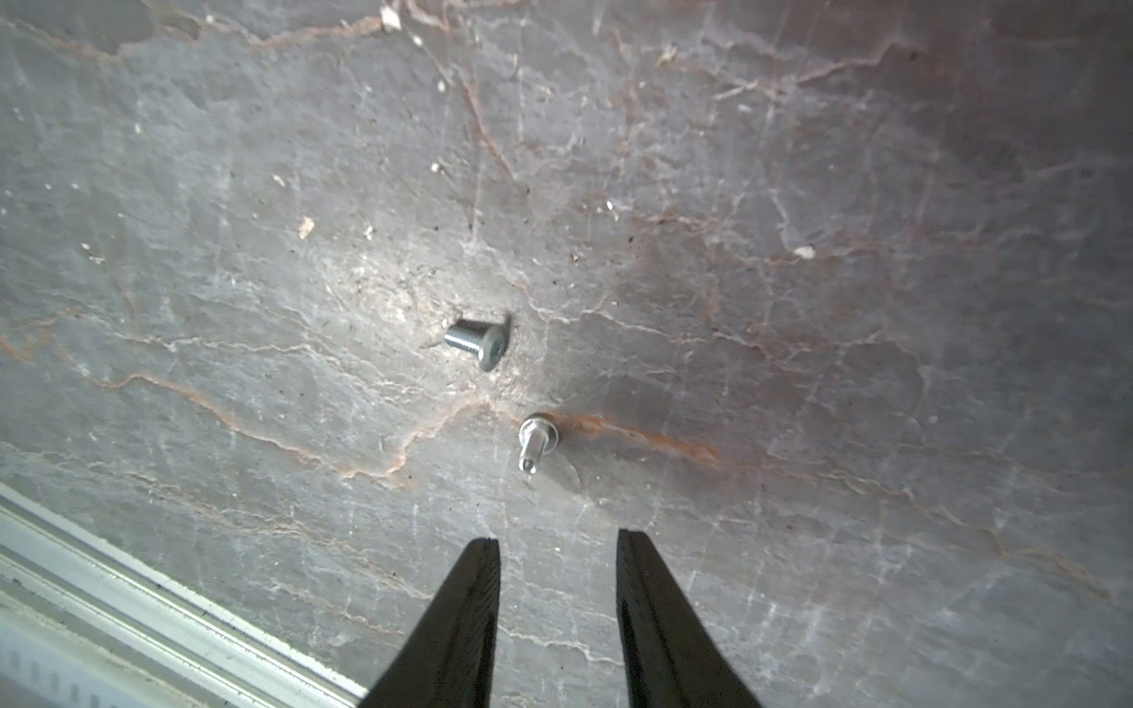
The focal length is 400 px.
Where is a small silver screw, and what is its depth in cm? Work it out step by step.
Pixel: (485, 343)
Edges: (461, 325), (501, 355)
Span in the image = sqrt((501 - 461)^2 + (355 - 325)^2) = 50 px
True span: about 1.4 cm
Depth = focal length * true span / span in the image = 400 * 1.4 / 50 = 11.2 cm
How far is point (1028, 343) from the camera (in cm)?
9.5
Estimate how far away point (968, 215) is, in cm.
8.9
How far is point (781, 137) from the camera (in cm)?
9.0
